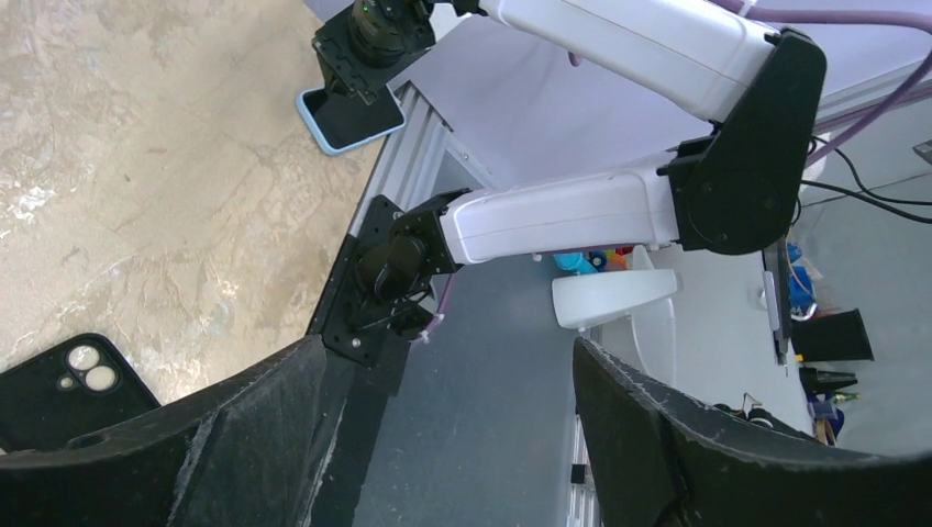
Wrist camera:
am i left of the black phone case seen at (x=50, y=414)
Yes or no?
No.
Robot self-check: advance 8cm in gripper direction; still short of the black phone case seen at (x=50, y=414)? Yes or no?
No.
